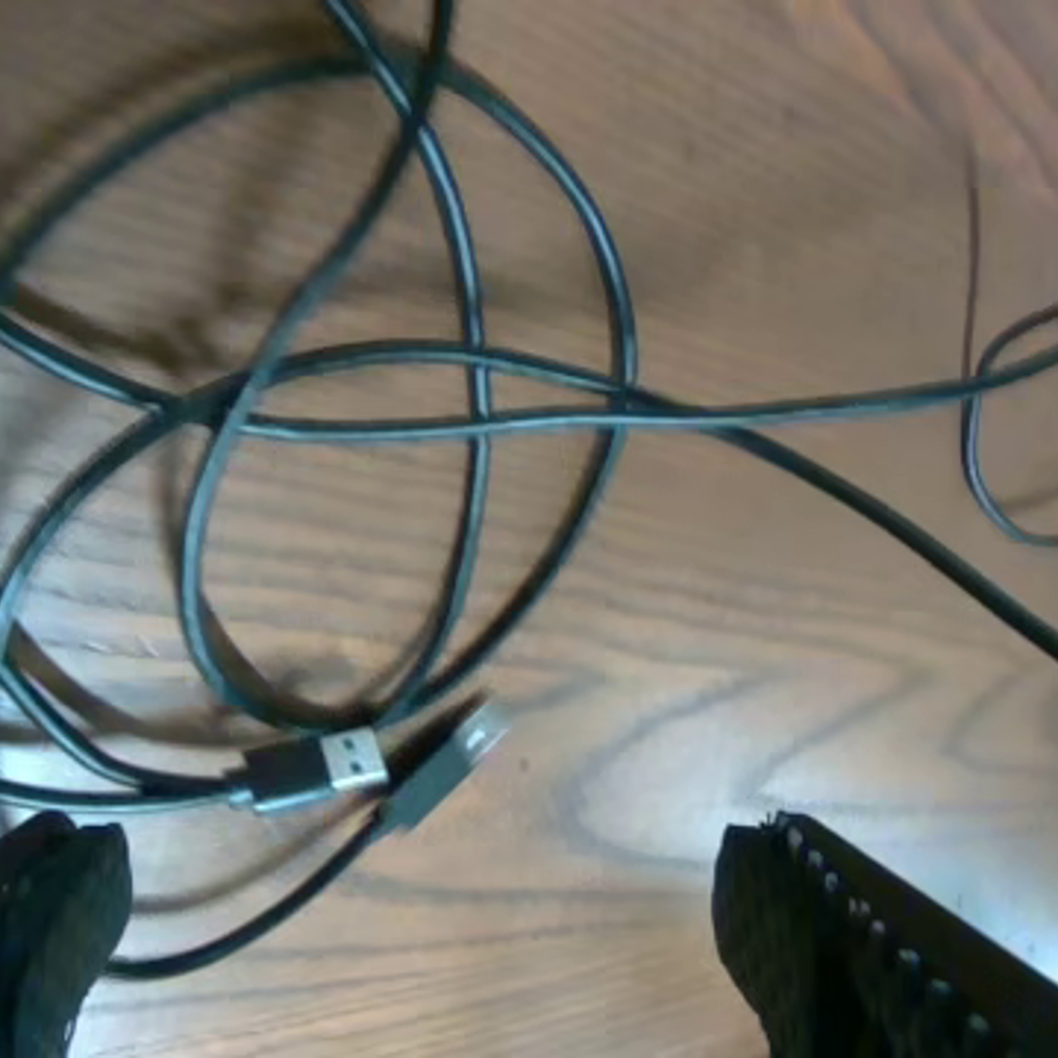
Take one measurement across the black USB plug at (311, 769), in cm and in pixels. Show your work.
Physical span ≈ 3.3 cm
Edges: (240, 784), (381, 756)
Span in the image = √((381 - 240)² + (784 - 756)²) = 144 px
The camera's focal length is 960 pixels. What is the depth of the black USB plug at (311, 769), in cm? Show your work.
Distance = focal length × physical span / span in the image = 960 × 3.3 / 144 = 22.0 cm
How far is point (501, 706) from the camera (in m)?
0.26
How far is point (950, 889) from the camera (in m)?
0.48
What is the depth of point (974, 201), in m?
0.31
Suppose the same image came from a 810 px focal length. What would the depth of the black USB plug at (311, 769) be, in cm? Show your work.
Distance = focal length × physical span / span in the image = 810 × 3.3 / 144 = 18.6 cm
